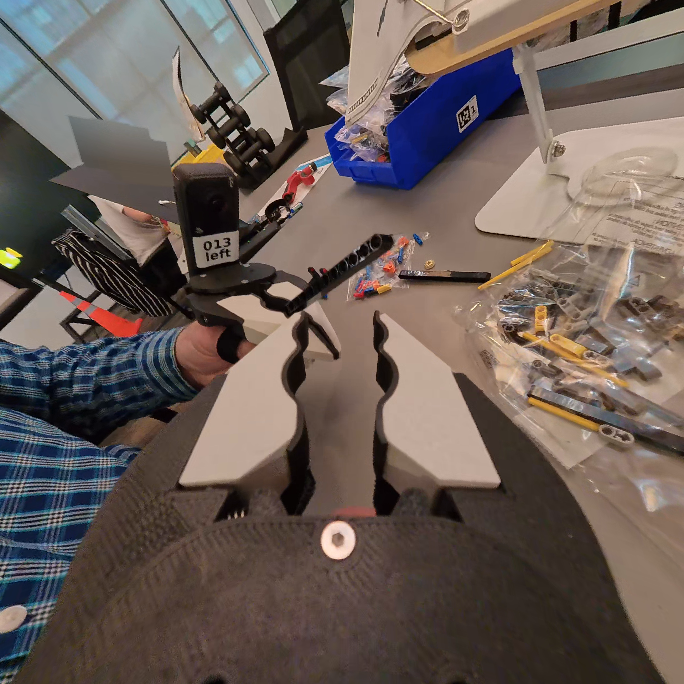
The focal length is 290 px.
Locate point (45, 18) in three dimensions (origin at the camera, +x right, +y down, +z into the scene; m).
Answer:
(-3.187, -3.478, 3.083)

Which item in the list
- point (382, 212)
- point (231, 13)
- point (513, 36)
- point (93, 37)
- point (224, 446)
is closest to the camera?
point (224, 446)

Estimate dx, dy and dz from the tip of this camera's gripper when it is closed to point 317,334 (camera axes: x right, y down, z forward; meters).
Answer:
(-0.016, 0.010, 0.025)

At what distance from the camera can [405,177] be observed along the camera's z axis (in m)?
0.45

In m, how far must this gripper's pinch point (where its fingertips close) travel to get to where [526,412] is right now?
0.16

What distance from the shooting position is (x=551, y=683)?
36 mm

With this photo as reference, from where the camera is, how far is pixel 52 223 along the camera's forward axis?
8.917 ft

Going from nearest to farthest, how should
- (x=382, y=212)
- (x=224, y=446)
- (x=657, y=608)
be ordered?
1. (x=224, y=446)
2. (x=657, y=608)
3. (x=382, y=212)

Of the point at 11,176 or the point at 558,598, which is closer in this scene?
the point at 558,598

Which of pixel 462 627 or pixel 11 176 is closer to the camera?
pixel 462 627

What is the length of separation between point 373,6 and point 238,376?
1.608 feet

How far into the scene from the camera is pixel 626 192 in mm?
214

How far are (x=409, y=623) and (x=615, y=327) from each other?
9.83 inches

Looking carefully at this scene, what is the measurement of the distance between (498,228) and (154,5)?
5.56 meters

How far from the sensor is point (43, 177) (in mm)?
2574

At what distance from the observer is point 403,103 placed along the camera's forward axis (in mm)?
405

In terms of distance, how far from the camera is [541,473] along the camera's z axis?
2.53 inches

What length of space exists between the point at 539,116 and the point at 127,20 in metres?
5.46

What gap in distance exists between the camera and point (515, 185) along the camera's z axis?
340mm

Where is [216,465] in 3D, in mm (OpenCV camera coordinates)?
(-29, 28, 65)

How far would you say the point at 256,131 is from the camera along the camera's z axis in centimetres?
103.8

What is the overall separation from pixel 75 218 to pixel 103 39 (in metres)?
3.81

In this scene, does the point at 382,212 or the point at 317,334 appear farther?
the point at 382,212

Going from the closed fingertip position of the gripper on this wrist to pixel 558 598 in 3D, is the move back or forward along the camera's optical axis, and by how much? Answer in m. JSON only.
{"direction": "back", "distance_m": 0.109}

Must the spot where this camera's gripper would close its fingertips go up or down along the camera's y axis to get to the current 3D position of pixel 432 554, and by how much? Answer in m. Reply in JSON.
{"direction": "down", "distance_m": 0.050}

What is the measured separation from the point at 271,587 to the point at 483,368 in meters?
0.24

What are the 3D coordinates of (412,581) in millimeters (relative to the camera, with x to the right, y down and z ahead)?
(11, 37, 45)
